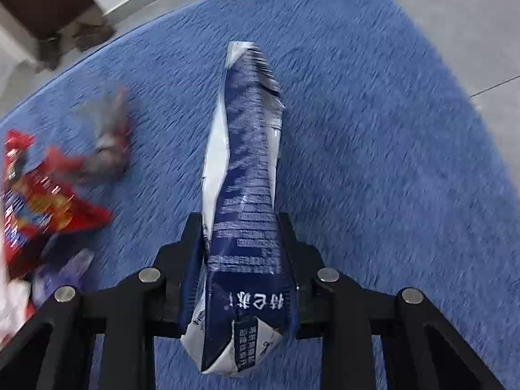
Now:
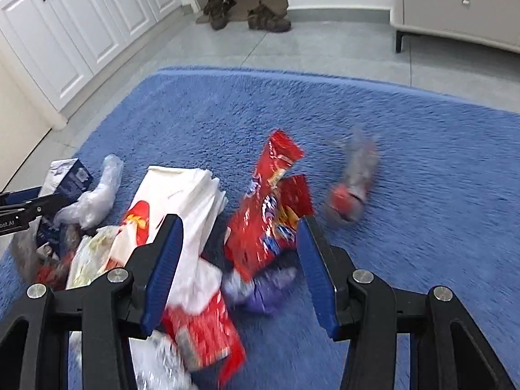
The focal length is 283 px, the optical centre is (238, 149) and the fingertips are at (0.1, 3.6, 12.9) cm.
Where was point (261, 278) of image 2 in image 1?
[52, 274]
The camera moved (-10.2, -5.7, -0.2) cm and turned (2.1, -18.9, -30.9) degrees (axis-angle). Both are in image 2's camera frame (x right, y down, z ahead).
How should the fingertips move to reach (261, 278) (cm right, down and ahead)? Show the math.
Same point in image 1: (52, 274)
Lens distortion: too large to triangulate
Estimated depth ≈ 16.2 cm
Right of the camera ≈ 1.4 cm
Down from the camera ≈ 8.0 cm
From the fingertips = (right, down, depth) - fingertips = (1.4, 8.0, 16.2) - (0.1, 3.6, 12.9) = (1.3, 4.4, 3.3) cm
Between the fingers? no
